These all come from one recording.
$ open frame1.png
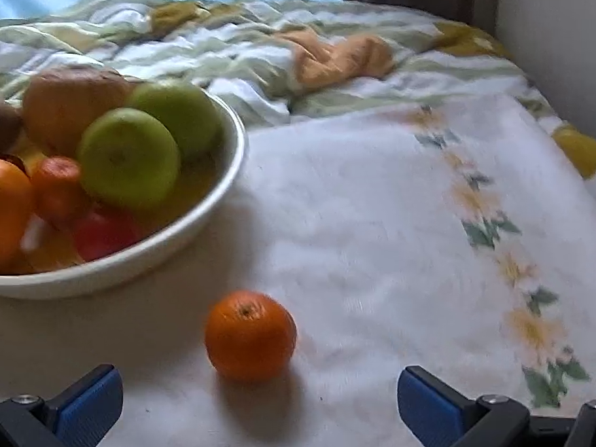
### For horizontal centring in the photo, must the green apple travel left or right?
right

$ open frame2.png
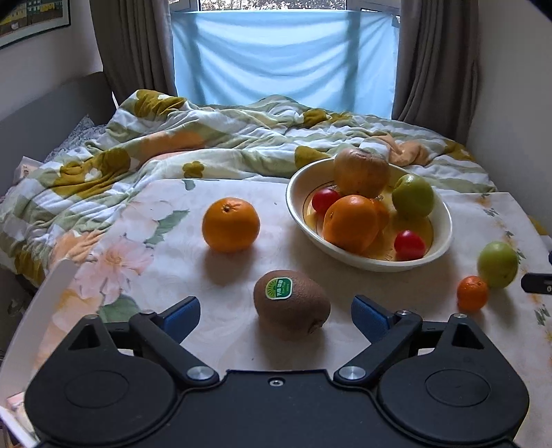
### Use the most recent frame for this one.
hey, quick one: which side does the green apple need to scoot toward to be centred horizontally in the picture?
left

